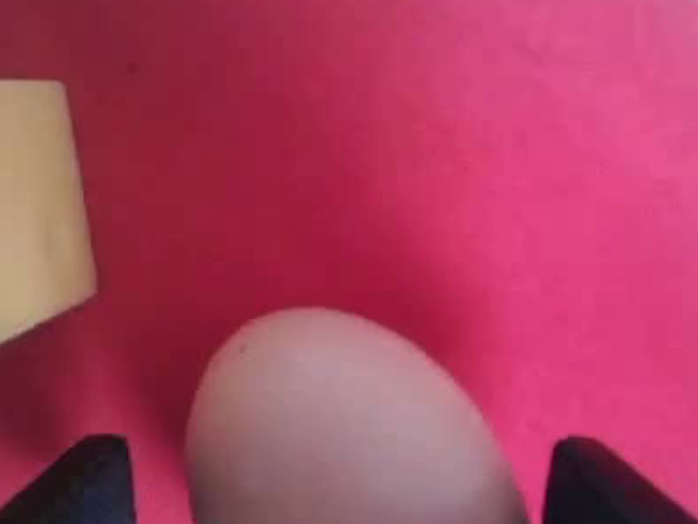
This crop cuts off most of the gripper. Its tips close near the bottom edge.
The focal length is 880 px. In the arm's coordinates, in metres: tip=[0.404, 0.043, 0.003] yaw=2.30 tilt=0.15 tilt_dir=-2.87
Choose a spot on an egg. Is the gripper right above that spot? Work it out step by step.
Egg: at (358, 507)
Where the gripper would land: (347, 502)
Gap right in the picture ≈ -0.001 m
Gap up in the picture ≈ 0.010 m
Picture right, in the arm's axes = (cos(yaw), sin(yaw)) = (cos(2.30), sin(2.30)) = (-0.666, 0.746)
Picture up, in the arm's axes = (-sin(yaw), cos(yaw)) = (-0.746, -0.666)
Move = gap right × picture right + gap up × picture up = -0.001 × (-0.666, 0.746) + 0.010 × (-0.746, -0.666) = (-0.007, -0.007) m
Goal = tip + move = (0.404, 0.043) + (-0.007, -0.007) = (0.397, 0.036) m
Distance to move = √((-0.007)² + (-0.007)²) = 0.010 m
Lined up (within 0.02 m)? 0.010 < 0.02, so yes
